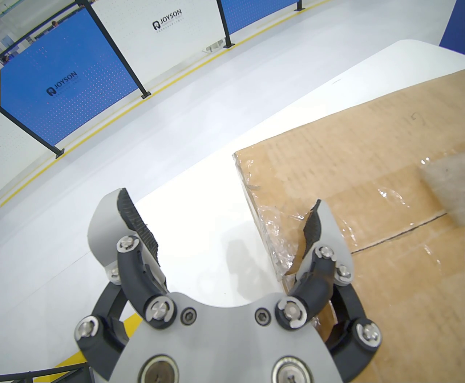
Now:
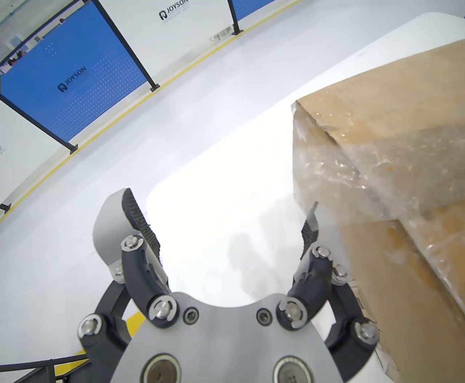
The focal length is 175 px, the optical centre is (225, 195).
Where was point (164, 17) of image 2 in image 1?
[157, 27]
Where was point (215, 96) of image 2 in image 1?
[206, 107]
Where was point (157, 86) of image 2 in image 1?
[149, 94]
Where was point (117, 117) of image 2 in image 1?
[107, 123]
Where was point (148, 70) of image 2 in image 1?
[139, 78]
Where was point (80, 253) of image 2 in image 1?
[62, 261]
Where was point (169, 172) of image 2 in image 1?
[157, 180]
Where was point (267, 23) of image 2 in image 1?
[258, 38]
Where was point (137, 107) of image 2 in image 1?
[127, 113]
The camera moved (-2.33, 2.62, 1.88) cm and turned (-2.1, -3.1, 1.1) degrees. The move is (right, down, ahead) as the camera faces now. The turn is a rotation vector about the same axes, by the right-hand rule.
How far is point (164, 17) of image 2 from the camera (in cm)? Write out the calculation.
Match in image 1: (157, 27)
Lens distortion: too large to triangulate
Depth ≈ 188.5 cm
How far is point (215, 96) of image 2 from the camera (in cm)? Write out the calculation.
Match in image 1: (206, 107)
Lens distortion: small
With the camera's turn undone = (206, 107) rotated by (2.1, 3.1, -1.1) degrees = (213, 100)
Shift in y = 100 − 96 = 4 px, too small to triangulate
Depth ≈ 172.6 cm
